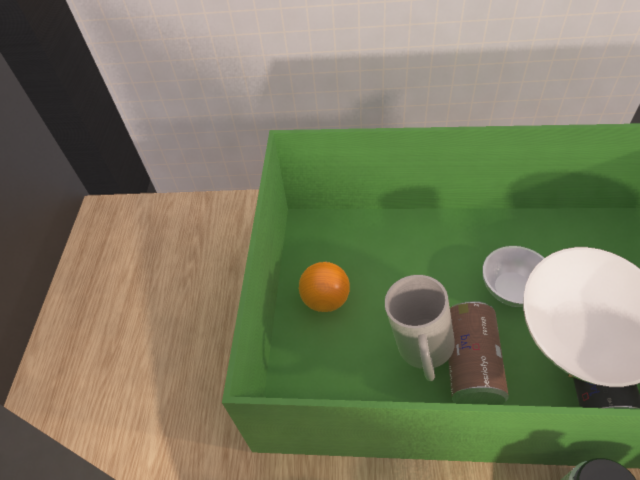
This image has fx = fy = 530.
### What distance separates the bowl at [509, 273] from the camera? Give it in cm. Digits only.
77.9

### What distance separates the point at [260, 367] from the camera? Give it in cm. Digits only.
67.5

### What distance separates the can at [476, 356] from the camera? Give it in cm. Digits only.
64.0

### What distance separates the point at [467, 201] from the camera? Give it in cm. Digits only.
85.1

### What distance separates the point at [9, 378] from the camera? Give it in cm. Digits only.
73.4

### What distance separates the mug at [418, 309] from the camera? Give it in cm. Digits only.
67.7

